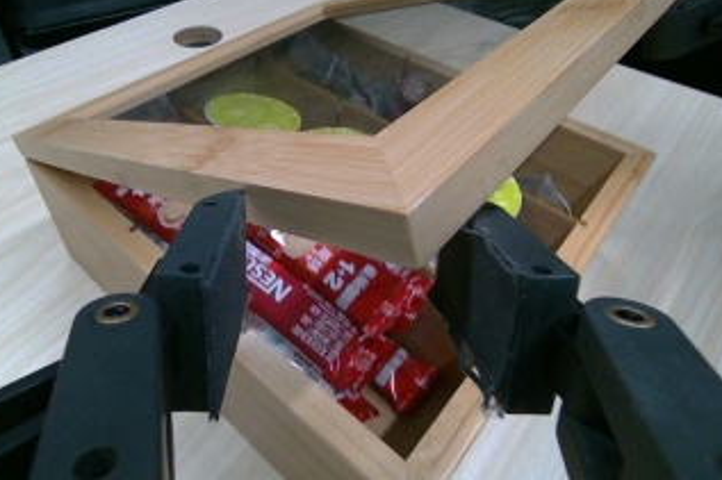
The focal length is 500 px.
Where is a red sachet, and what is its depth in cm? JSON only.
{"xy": [290, 308], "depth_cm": 18.6}
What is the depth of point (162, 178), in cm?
15.3
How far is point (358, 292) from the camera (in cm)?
18.6
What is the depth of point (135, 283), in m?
0.214
